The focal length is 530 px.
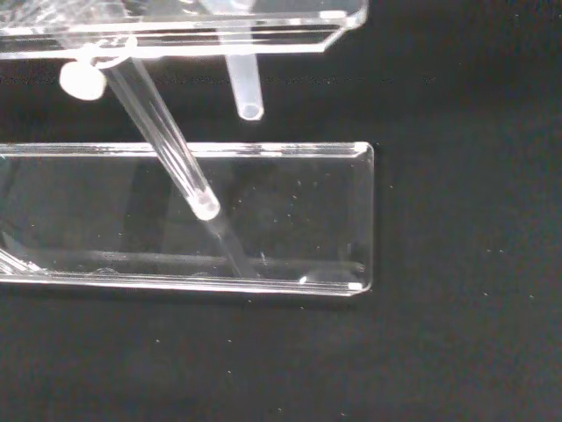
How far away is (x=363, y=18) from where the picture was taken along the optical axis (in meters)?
0.133

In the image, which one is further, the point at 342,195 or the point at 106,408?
the point at 342,195

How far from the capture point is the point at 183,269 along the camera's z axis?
0.313 meters

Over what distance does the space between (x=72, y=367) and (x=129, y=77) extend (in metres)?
0.171

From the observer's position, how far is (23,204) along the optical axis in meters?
0.352

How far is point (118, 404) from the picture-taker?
0.283 metres

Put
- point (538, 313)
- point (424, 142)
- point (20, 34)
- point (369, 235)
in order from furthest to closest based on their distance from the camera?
point (424, 142) > point (369, 235) > point (538, 313) > point (20, 34)

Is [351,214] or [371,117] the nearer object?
[351,214]

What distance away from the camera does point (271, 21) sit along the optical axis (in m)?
0.137

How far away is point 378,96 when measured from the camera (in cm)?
35.3

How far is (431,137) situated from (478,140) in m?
0.027

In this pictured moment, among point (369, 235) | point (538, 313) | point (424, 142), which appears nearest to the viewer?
point (538, 313)

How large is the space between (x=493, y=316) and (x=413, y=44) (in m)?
0.193

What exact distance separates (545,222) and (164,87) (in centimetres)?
26.2

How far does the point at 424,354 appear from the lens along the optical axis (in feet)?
0.896

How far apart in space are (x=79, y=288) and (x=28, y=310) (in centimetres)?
3.2

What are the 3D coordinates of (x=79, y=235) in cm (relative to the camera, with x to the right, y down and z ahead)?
(-12.6, 1.4, 33.5)

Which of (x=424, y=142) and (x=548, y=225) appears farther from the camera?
(x=424, y=142)

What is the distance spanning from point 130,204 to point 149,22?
0.689ft

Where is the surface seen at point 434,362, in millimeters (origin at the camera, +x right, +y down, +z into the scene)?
(75, 75, 271)

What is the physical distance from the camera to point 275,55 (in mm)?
383

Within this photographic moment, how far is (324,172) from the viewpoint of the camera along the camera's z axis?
0.329 m

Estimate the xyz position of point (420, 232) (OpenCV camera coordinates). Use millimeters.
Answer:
(77, 12, 304)
